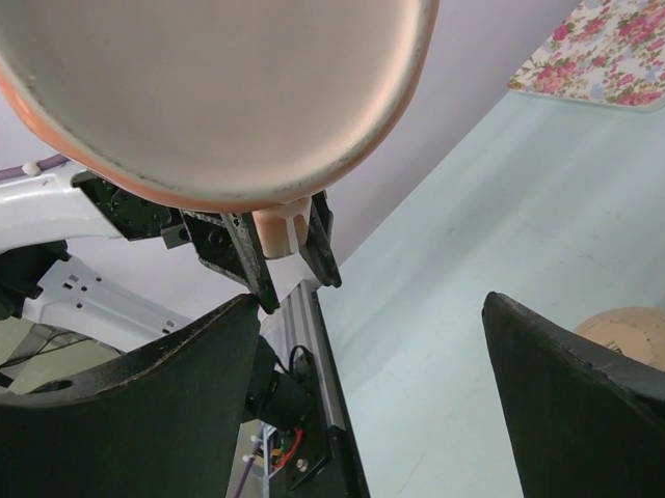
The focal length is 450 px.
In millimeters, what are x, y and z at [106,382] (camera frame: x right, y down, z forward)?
(-38, 23, 79)

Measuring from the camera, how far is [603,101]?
504 mm

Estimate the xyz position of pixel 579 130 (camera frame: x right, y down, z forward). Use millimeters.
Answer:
(297, -143, 511)

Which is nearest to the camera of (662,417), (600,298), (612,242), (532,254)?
(662,417)

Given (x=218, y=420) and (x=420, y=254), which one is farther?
(x=420, y=254)

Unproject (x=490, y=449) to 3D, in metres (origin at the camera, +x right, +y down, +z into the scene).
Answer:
(0.133, 0.168, 0.361)

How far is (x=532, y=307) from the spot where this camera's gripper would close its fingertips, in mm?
322

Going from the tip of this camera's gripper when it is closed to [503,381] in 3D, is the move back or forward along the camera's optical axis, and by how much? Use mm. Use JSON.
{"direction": "back", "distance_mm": 25}

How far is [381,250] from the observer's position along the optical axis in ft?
2.33

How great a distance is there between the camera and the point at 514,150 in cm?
58.7

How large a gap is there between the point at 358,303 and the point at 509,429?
548 millimetres

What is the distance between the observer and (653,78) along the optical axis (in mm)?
462

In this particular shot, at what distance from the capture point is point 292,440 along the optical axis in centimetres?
55.9

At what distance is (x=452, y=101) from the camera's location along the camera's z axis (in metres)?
0.76

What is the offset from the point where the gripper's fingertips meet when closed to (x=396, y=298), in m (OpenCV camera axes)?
(0.074, 0.049, 0.451)

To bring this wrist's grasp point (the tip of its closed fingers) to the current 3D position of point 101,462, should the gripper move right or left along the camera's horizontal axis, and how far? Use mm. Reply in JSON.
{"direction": "left", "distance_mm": 46}

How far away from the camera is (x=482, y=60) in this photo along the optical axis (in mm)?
736

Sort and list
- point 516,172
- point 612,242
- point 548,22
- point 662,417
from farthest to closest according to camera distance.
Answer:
point 548,22 → point 516,172 → point 612,242 → point 662,417

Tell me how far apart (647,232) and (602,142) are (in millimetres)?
151

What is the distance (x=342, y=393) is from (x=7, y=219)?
39.1 cm

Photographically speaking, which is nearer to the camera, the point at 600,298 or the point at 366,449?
the point at 600,298

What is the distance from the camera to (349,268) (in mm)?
759

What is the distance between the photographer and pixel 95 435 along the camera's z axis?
65mm

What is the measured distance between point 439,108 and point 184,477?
0.76 metres

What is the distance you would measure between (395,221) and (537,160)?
0.832ft

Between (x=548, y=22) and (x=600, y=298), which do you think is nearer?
(x=600, y=298)

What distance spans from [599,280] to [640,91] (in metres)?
0.25
